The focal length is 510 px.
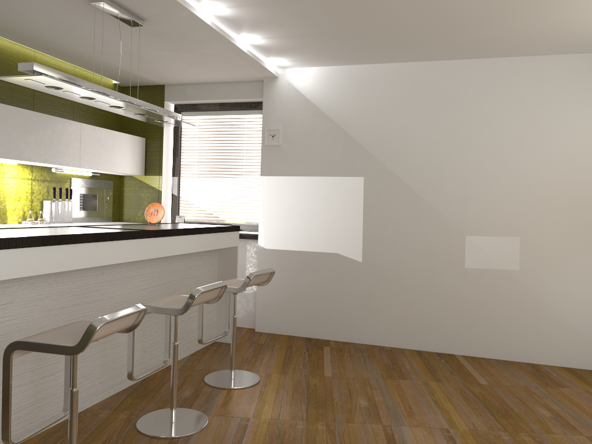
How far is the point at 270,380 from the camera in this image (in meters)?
3.90

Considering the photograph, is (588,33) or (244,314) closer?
(588,33)

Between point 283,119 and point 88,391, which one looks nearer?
point 88,391

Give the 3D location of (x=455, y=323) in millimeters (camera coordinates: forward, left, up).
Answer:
(4809, -1494, -952)

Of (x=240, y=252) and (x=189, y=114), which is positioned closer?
(x=240, y=252)

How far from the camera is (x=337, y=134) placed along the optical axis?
16.8ft

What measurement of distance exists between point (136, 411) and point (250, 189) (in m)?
3.01

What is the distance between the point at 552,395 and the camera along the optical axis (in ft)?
12.5

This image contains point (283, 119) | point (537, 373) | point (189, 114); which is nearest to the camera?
point (537, 373)

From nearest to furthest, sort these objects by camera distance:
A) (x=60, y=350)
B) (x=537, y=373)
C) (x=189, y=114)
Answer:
(x=60, y=350) → (x=537, y=373) → (x=189, y=114)

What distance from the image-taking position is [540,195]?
4572mm

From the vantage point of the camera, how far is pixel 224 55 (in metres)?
4.60

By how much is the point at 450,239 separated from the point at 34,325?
353 cm

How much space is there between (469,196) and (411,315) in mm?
1255

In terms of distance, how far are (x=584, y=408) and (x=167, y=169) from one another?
4652mm

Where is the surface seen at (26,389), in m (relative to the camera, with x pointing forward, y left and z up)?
(2.79, 1.47, -0.91)

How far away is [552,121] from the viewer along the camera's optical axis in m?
4.53

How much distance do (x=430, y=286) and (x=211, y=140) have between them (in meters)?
2.91

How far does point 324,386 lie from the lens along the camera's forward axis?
3.82 m

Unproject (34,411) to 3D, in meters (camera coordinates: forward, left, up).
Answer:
(2.85, 1.45, -1.06)

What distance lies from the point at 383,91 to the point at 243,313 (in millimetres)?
2743

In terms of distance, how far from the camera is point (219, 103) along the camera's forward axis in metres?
5.81

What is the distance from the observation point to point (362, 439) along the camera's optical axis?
9.72ft
